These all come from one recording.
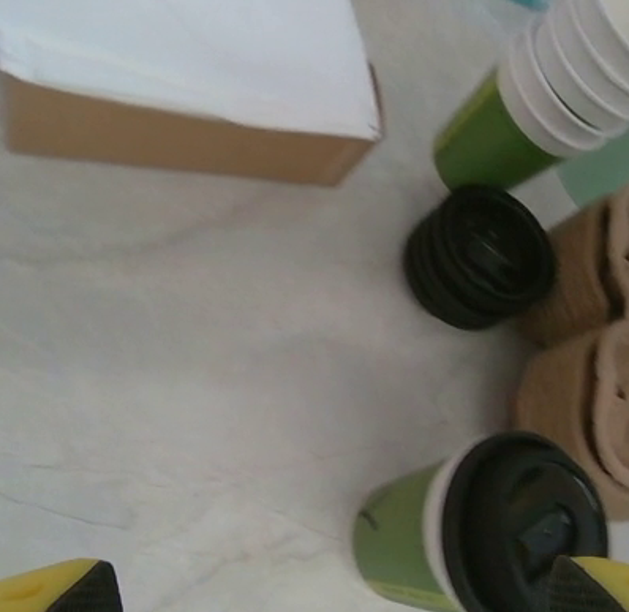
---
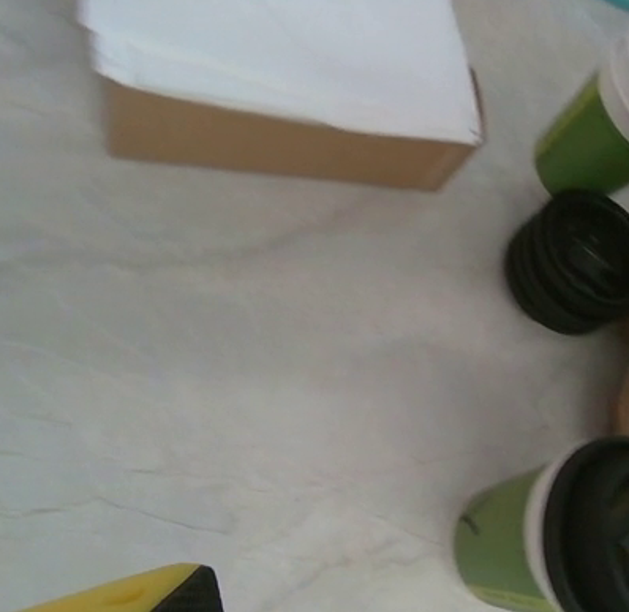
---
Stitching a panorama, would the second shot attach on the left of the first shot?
yes
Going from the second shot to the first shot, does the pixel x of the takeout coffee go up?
no
